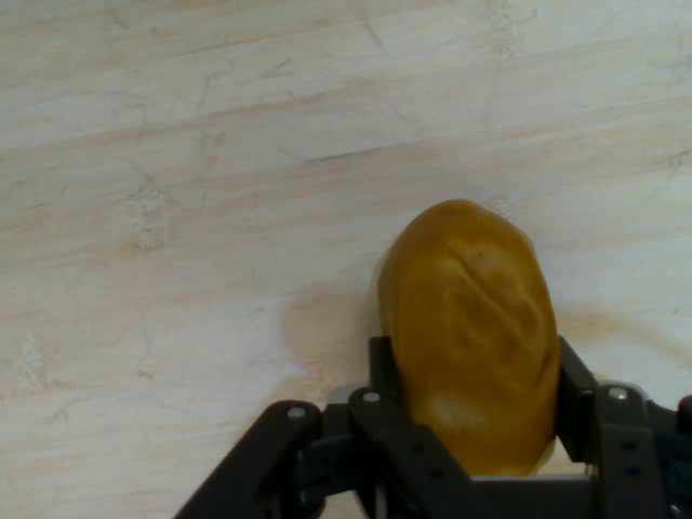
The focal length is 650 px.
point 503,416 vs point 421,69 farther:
Point 421,69
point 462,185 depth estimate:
242 mm
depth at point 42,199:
262 mm
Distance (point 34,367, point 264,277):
99 mm
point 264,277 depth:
251 mm
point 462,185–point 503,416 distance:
113 mm
